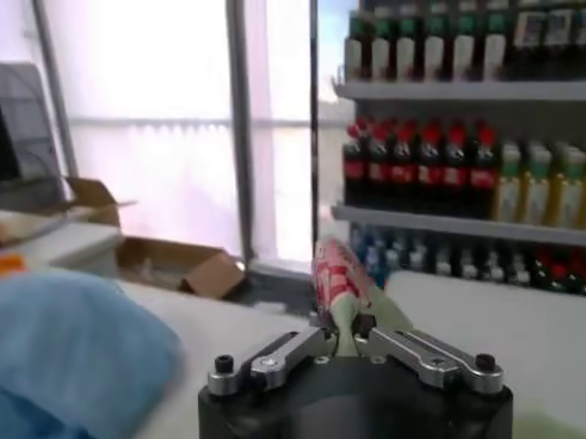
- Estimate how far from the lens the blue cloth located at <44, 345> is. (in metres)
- It's about 0.312 metres away.
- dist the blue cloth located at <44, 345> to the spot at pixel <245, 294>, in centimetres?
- 173.5 centimetres
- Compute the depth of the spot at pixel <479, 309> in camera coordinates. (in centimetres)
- It's roughly 46.8 centimetres from the lens.
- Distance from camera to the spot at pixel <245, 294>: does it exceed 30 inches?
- yes
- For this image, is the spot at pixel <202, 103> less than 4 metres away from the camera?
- yes
